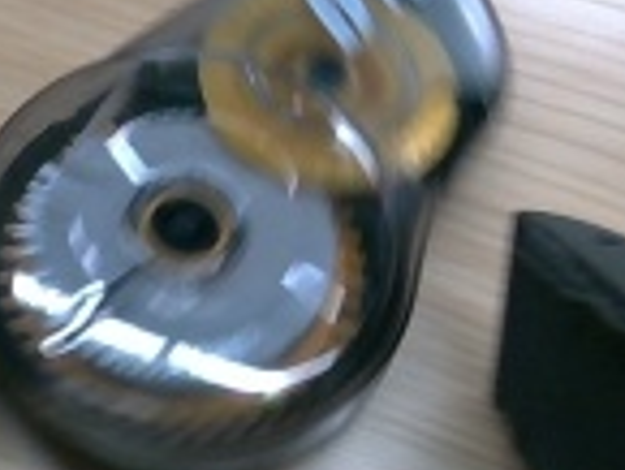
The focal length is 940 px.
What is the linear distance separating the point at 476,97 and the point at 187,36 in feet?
0.11

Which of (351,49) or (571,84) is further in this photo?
(571,84)

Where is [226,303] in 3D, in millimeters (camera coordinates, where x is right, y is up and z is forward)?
(-8, -6, 85)

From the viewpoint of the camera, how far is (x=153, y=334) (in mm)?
83

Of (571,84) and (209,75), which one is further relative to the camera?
(571,84)

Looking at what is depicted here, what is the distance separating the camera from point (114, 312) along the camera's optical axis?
0.08 meters

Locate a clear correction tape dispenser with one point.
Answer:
(217, 269)

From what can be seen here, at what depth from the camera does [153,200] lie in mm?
87

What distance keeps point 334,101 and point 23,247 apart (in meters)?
0.03

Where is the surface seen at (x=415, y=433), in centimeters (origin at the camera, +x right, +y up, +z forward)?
(1.1, -2.2, 10.8)

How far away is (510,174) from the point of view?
0.415 feet

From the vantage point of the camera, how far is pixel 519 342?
9.1 centimetres

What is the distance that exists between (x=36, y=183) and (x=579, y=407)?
5.2 cm

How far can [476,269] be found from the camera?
4.69 inches

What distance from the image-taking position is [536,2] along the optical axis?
0.14 metres

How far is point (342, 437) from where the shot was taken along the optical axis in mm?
107

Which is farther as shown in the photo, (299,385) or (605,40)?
(605,40)

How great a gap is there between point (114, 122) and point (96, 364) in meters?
0.02
